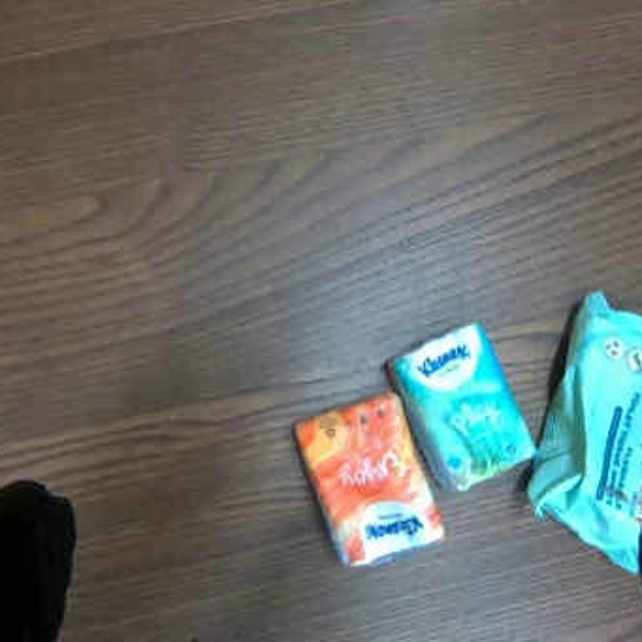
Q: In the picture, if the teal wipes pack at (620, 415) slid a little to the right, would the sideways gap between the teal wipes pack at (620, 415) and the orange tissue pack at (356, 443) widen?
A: yes
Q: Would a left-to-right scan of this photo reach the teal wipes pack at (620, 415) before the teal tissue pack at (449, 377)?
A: no
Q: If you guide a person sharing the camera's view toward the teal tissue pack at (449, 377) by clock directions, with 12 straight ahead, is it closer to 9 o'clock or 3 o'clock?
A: 3 o'clock
